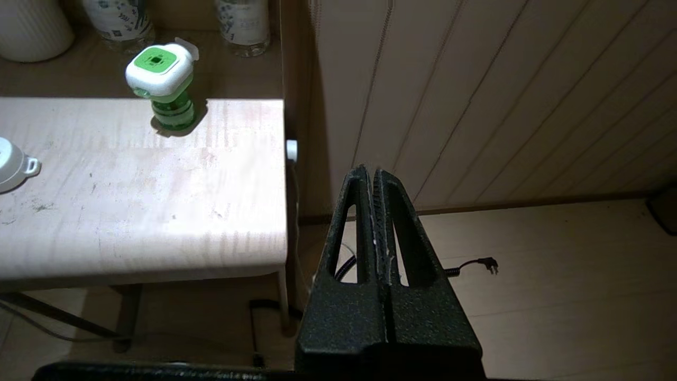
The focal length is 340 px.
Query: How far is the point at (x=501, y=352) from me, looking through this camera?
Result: 102.4 centimeters
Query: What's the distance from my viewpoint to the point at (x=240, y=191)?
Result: 37.2 centimeters
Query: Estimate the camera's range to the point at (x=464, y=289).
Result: 111.0 centimeters
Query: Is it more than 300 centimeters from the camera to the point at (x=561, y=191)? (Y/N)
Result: N
